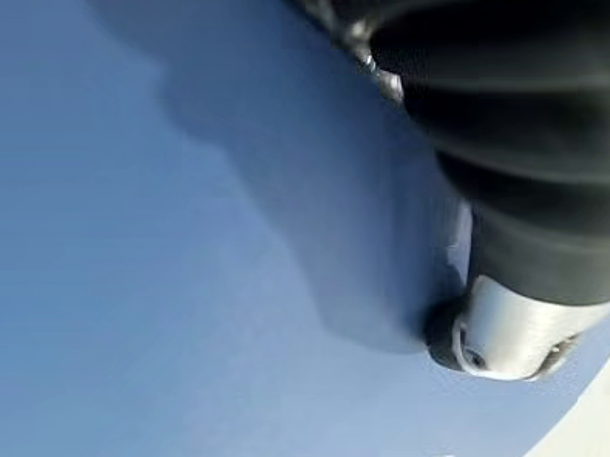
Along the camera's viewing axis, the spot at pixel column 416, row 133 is 3.8 inches out.
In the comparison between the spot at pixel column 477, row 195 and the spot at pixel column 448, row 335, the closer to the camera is the spot at pixel column 477, row 195.
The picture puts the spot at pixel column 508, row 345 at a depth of 3.6 inches.
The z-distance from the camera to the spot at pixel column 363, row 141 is 3.6 inches.
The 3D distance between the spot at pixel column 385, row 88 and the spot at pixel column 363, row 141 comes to 0.4 inches.
